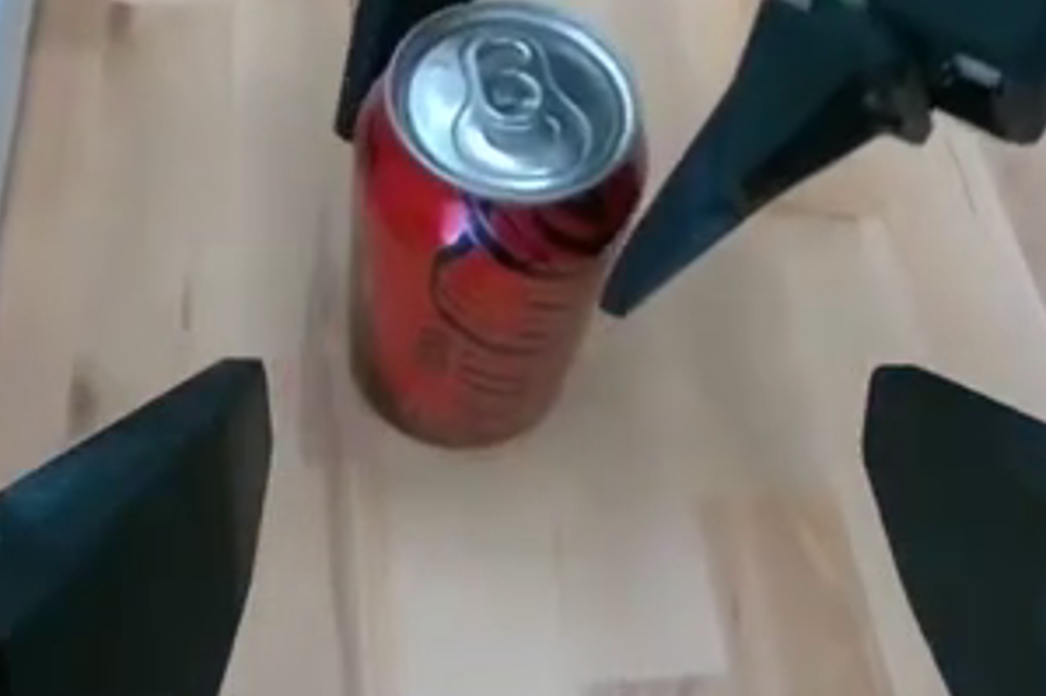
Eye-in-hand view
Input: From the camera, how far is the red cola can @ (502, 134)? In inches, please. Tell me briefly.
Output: Seen from the camera, the red cola can @ (502, 134) lies at a depth of 9.2 in.
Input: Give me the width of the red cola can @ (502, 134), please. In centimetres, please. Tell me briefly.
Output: The red cola can @ (502, 134) is approximately 6.0 cm in width.
